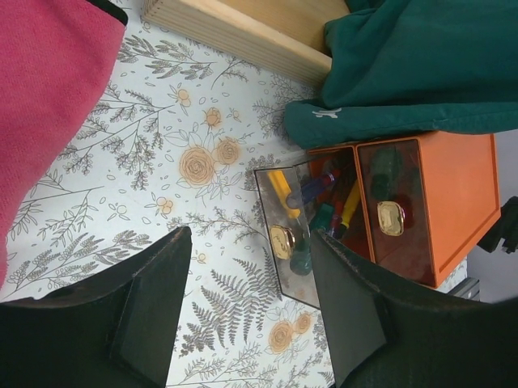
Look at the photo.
the pink cloth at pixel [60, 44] lateral offset from jaws	left 146 mm
the orange box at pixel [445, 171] lateral displacement from the fingertips	right 213 mm
